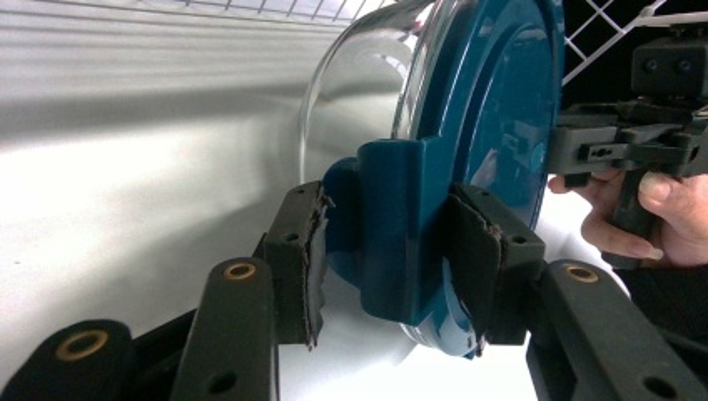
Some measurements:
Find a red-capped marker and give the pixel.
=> Red-capped marker not found.
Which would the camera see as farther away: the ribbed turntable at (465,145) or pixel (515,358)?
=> No ribbed turntable in view.
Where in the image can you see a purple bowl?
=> Purple bowl not visible.
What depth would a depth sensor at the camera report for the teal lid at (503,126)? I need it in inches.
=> 6.0 in.
